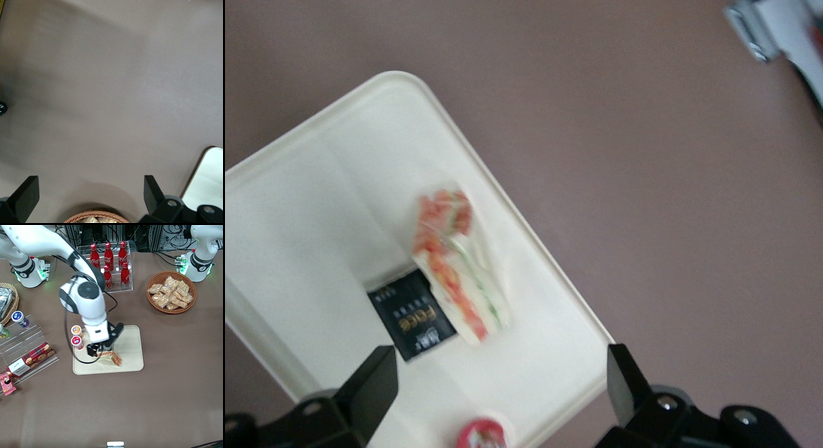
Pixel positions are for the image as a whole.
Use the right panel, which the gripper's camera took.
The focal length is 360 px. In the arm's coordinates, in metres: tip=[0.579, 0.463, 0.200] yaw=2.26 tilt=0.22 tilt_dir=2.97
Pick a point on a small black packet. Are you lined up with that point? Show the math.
Small black packet: pixel (412, 320)
Spot straight below the gripper: (486, 281)
Error right in the picture ≈ -0.068 m
Error up in the picture ≈ -0.029 m
Picture right, in the arm's axes = (cos(yaw), sin(yaw)) = (cos(2.26), sin(2.26)) = (-0.636, 0.772)
Picture up, in the arm's axes = (-sin(yaw), cos(yaw)) = (-0.772, -0.636)
Move = error right × picture right + error up × picture up = -0.068 × (-0.636, 0.772) + (-0.029) × (-0.772, -0.636) = (0.066, -0.034) m
Target = tip + move = (0.579, 0.463) + (0.066, -0.034) = (0.645, 0.429) m
Length of the move = √(0.066² + (-0.034)²) = 0.074 m
Lined up (within 0.02 m)? 0.074 ≥ 0.02, so no
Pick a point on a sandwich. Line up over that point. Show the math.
Sandwich: pixel (454, 270)
Spot straight below the gripper: (486, 281)
Error right in the picture ≈ -0.030 m
Error up in the picture ≈ 0.014 m
Picture right, in the arm's axes = (cos(yaw), sin(yaw)) = (cos(2.26), sin(2.26)) = (-0.636, 0.772)
Picture up, in the arm's axes = (-sin(yaw), cos(yaw)) = (-0.772, -0.636)
Move = error right × picture right + error up × picture up = -0.030 × (-0.636, 0.772) + 0.014 × (-0.772, -0.636) = (0.008, -0.032) m
Target = tip + move = (0.579, 0.463) + (0.008, -0.032) = (0.587, 0.431) m
Length of the move = √(0.008² + (-0.032)²) = 0.033 m
Lined up to begin with (within 0.02 m)? 0.033 ≥ 0.02, so no
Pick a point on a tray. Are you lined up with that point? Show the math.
Tray: pixel (319, 204)
Spot straight below the gripper: (486, 281)
Error right in the picture ≈ -0.155 m
Error up in the picture ≈ 0.078 m
Picture right, in the arm's axes = (cos(yaw), sin(yaw)) = (cos(2.26), sin(2.26)) = (-0.636, 0.772)
Picture up, in the arm's axes = (-sin(yaw), cos(yaw)) = (-0.772, -0.636)
Move = error right × picture right + error up × picture up = -0.155 × (-0.636, 0.772) + 0.078 × (-0.772, -0.636) = (0.038, -0.169) m
Target = tip + move = (0.579, 0.463) + (0.038, -0.169) = (0.617, 0.294) m
Length of the move = √(0.038² + (-0.169)²) = 0.173 m
Lined up (within 0.02 m)? 0.173 ≥ 0.02, so no
